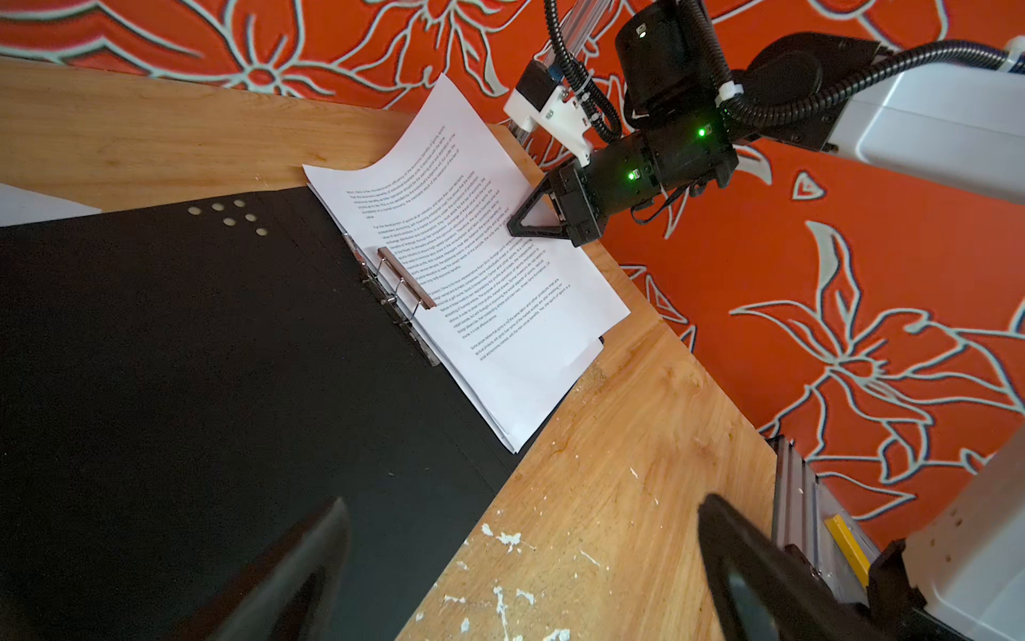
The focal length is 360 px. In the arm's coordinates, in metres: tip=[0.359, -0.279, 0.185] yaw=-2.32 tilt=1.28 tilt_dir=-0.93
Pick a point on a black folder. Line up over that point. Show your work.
Black folder: pixel (219, 388)
Going straight down, the gripper lands at: (358, 604)
Gap right in the picture ≈ -0.110 m
Gap up in the picture ≈ 0.092 m
Picture right, in the arm's axes = (cos(yaw), sin(yaw)) = (cos(-2.32), sin(-2.32)) = (-0.681, -0.732)
Picture up, in the arm's axes = (-sin(yaw), cos(yaw)) = (0.732, -0.681)
Move = gap right × picture right + gap up × picture up = -0.110 × (-0.681, -0.732) + 0.092 × (0.732, -0.681) = (0.142, 0.018) m
Target = tip + move = (0.359, -0.279) + (0.142, 0.018) = (0.501, -0.261) m
Distance to move = √(0.142² + 0.018²) = 0.143 m
Lined up already (within 0.02 m)? 0.143 ≥ 0.02, so no
